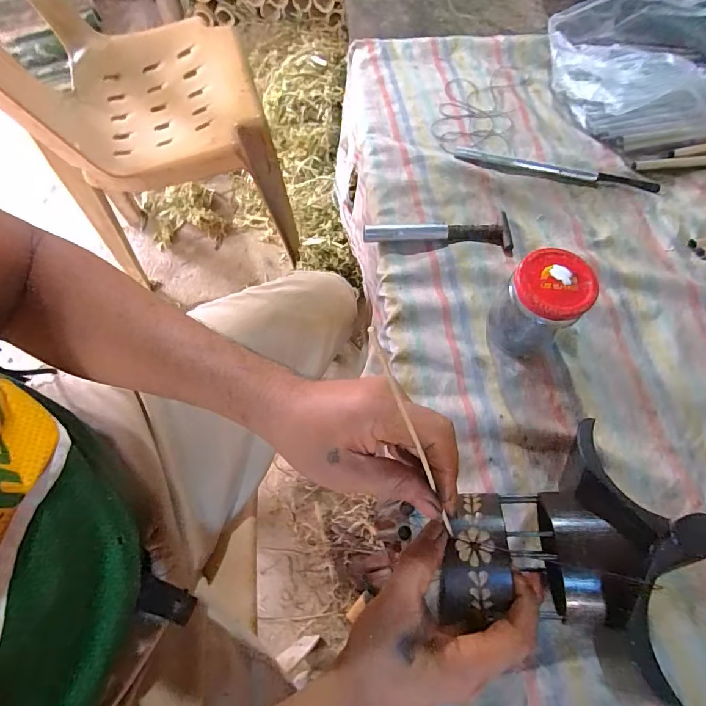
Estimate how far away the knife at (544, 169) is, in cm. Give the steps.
Opposite edges: (454, 154), (659, 191)
True size across the line of sight ≈ 24.7 cm
Size in the image = sqrt((659 - 454)^2 + (191 - 154)^2) = 208 px
Focal length ≈ 420 px
Distance = focal length * true size / size in the image = 420 * 24.7 / 208 = 49.9 cm
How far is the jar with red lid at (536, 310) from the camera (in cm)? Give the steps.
Opposite edges: (489, 340), (585, 261)
True size across the line of sight ≈ 11.3 cm
Size in the image = sqrt((585 - 489)^2 + (340 - 261)^2) = 124 px
Distance = focal length * true size / size in the image = 420 * 11.3 / 124 = 38.3 cm
